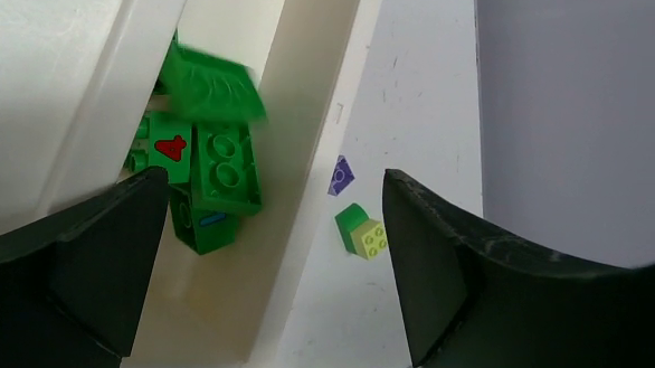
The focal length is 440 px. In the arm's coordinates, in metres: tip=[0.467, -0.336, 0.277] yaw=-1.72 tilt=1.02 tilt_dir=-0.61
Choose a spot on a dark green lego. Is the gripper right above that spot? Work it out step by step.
Dark green lego: at (224, 171)
Going straight down, the gripper lands at: (200, 163)
Gap right in the picture ≈ 0.012 m
Gap up in the picture ≈ -0.004 m
Picture right, in the arm's axes = (cos(yaw), sin(yaw)) = (cos(-1.72), sin(-1.72)) = (-0.149, -0.989)
Picture up, in the arm's axes = (-sin(yaw), cos(yaw)) = (0.989, -0.149)
Move = gap right · picture right + gap up · picture up = 0.012 · (-0.149, -0.989) + (-0.004) · (0.989, -0.149) = (-0.006, -0.011) m
New position = tip + move = (0.467, -0.336) + (-0.006, -0.011) = (0.461, -0.347) m
Distance to move = √((-0.006)² + (-0.011)²) = 0.013 m
Lined up (within 0.02 m)? 0.013 < 0.02, so yes
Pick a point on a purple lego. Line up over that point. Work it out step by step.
Purple lego: at (343, 175)
Going straight down, the gripper lands at: (200, 163)
Gap right in the picture ≈ 0.239 m
Gap up in the picture ≈ -0.039 m
Picture right, in the arm's axes = (cos(yaw), sin(yaw)) = (cos(-1.72), sin(-1.72)) = (-0.149, -0.989)
Picture up, in the arm's axes = (-sin(yaw), cos(yaw)) = (0.989, -0.149)
Move = gap right · picture right + gap up · picture up = 0.239 · (-0.149, -0.989) + (-0.039) · (0.989, -0.149) = (-0.074, -0.231) m
New position = tip + move = (0.467, -0.336) + (-0.074, -0.231) = (0.393, -0.567) m
Distance to move = √((-0.074)² + (-0.231)²) = 0.243 m
Already lined up (within 0.02 m)? 0.243 ≥ 0.02, so no
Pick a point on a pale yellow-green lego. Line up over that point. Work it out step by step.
Pale yellow-green lego: at (368, 236)
Going straight down, the gripper lands at: (200, 163)
Gap right in the picture ≈ 0.266 m
Gap up in the picture ≈ -0.108 m
Picture right, in the arm's axes = (cos(yaw), sin(yaw)) = (cos(-1.72), sin(-1.72)) = (-0.149, -0.989)
Picture up, in the arm's axes = (-sin(yaw), cos(yaw)) = (0.989, -0.149)
Move = gap right · picture right + gap up · picture up = 0.266 · (-0.149, -0.989) + (-0.108) · (0.989, -0.149) = (-0.146, -0.247) m
New position = tip + move = (0.467, -0.336) + (-0.146, -0.247) = (0.321, -0.583) m
Distance to move = √((-0.146)² + (-0.247)²) = 0.287 m
Already lined up (within 0.02 m)? 0.287 ≥ 0.02, so no
